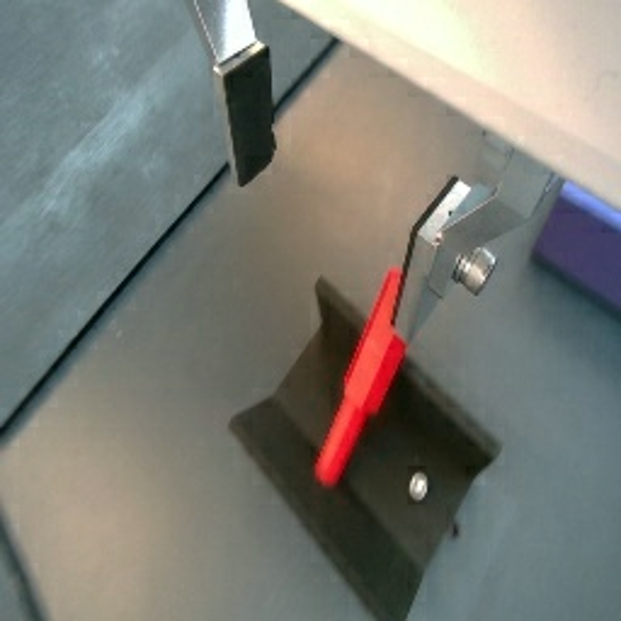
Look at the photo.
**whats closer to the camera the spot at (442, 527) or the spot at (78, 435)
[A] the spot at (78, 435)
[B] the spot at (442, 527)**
[B] the spot at (442, 527)

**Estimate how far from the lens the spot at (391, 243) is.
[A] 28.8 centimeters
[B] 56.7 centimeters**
[A] 28.8 centimeters

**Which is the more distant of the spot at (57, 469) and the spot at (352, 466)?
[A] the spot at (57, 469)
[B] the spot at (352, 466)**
[A] the spot at (57, 469)

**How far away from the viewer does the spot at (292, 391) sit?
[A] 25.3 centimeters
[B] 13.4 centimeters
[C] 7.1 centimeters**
[A] 25.3 centimeters

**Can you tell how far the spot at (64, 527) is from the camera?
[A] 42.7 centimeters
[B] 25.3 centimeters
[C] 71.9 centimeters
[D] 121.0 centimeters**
[B] 25.3 centimeters

